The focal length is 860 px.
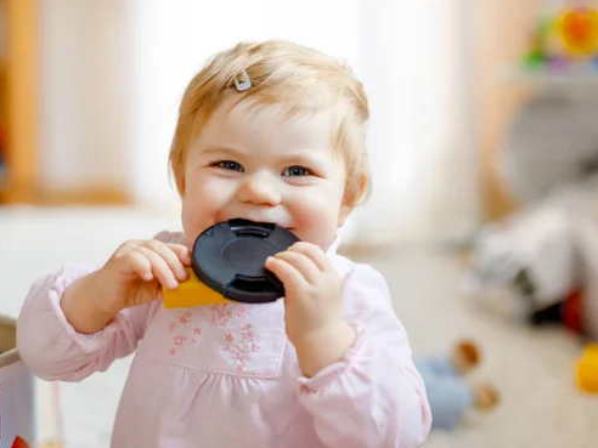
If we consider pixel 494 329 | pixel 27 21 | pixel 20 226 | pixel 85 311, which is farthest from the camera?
pixel 27 21

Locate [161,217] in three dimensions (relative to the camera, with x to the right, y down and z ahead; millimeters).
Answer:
(-432, -19, 2690)

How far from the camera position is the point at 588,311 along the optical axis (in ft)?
5.64

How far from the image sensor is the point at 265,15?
2.70m

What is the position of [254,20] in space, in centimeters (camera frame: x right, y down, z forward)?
(-14, -65, 273)

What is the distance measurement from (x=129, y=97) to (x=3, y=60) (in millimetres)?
471

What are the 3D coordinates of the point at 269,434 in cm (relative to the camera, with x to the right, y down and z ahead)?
(-3, 18, 73)

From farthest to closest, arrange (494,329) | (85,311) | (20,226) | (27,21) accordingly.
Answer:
(27,21) > (20,226) > (494,329) > (85,311)

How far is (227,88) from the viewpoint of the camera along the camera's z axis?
2.49 feet

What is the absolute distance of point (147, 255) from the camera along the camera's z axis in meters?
0.71

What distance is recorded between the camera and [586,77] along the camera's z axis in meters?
1.96

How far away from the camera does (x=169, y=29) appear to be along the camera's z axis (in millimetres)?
2898

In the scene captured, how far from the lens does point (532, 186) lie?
219 cm

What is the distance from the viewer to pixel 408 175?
265 cm

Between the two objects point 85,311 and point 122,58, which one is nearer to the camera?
point 85,311

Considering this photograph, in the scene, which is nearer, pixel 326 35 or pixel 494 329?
pixel 494 329

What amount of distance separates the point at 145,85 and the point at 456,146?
1095 mm

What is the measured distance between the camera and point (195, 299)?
69cm

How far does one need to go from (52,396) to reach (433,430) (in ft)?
1.76

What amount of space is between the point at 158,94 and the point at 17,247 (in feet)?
3.10

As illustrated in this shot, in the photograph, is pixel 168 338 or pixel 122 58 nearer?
pixel 168 338

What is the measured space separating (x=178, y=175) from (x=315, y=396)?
291 millimetres

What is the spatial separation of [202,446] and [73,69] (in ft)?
9.30
